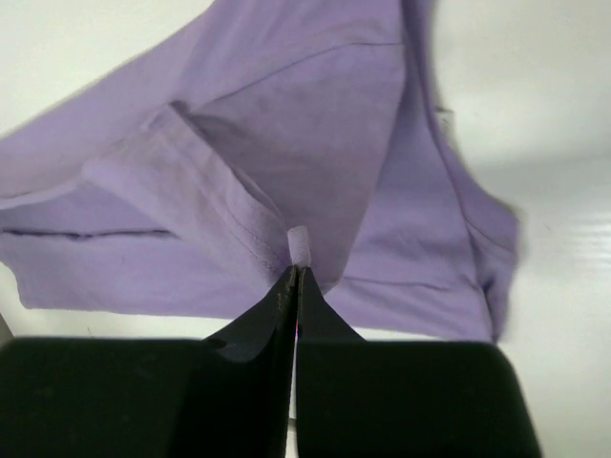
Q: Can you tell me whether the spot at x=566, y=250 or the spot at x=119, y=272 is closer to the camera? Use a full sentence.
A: Of the two, the spot at x=566, y=250 and the spot at x=119, y=272, the one nearest the camera is the spot at x=566, y=250.
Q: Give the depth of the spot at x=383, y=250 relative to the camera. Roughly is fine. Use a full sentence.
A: Relative to the camera, the spot at x=383, y=250 sits at a depth of 0.27 m.
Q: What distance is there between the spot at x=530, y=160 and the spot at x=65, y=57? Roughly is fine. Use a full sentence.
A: The distance separating the spot at x=530, y=160 and the spot at x=65, y=57 is roughly 0.40 m.
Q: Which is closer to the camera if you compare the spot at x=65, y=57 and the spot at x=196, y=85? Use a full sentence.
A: In the depth comparison of the spot at x=65, y=57 and the spot at x=196, y=85, the closer one is the spot at x=196, y=85.
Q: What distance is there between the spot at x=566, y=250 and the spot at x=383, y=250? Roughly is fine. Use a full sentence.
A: The vector from the spot at x=566, y=250 to the spot at x=383, y=250 has a length of 0.11 m.
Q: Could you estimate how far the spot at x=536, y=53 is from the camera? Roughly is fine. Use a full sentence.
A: From the lens, the spot at x=536, y=53 is about 0.19 m away.
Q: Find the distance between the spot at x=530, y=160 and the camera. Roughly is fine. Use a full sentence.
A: In camera coordinates, the spot at x=530, y=160 has a depth of 0.21 m.
